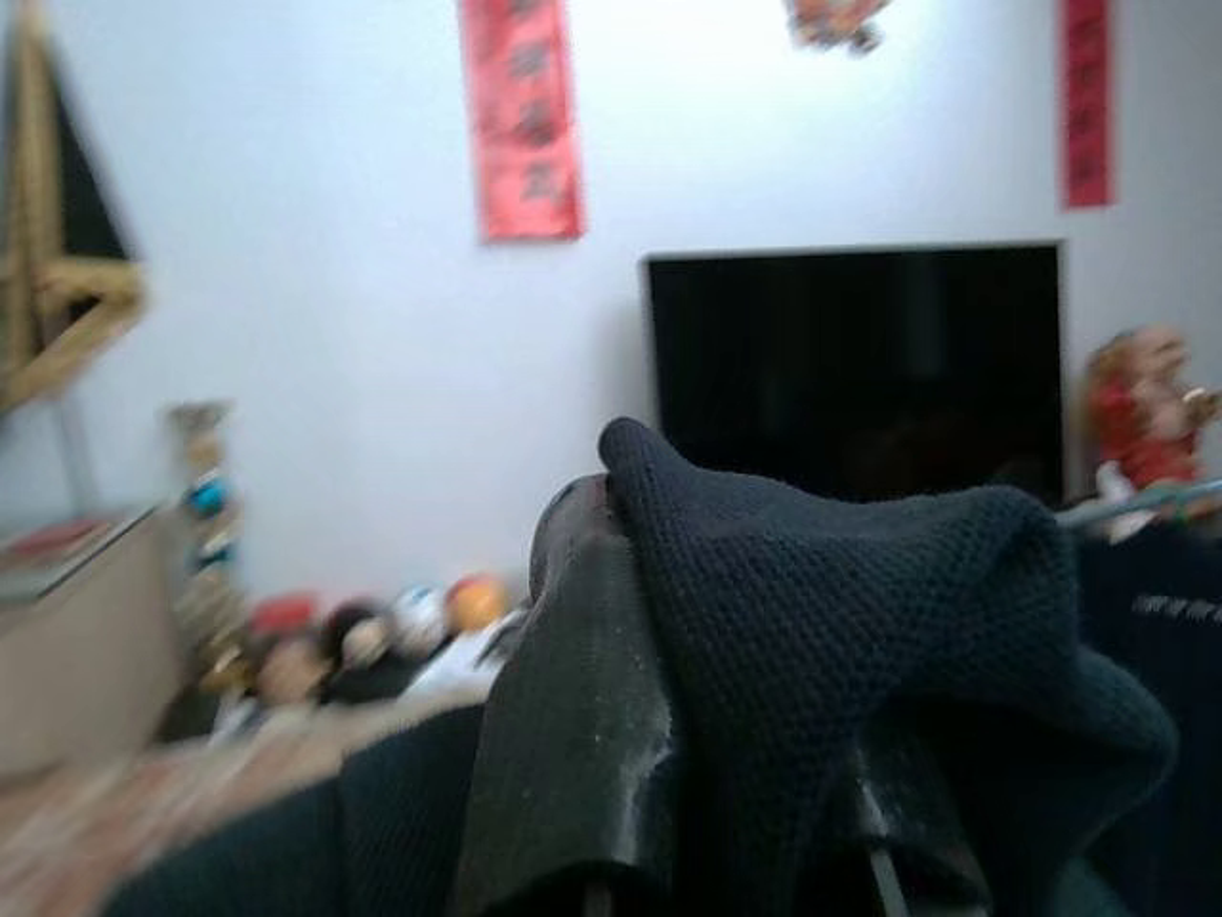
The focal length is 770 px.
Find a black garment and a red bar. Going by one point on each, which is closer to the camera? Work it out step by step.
Black garment: at (804, 612), depth ≈ 5.9 cm
Red bar: at (527, 170), depth ≈ 127.5 cm
Compare the depths: 5.9 < 127.5
Closer to the camera: black garment
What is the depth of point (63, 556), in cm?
82.6
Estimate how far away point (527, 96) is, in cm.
125.8
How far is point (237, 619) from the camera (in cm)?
112.2
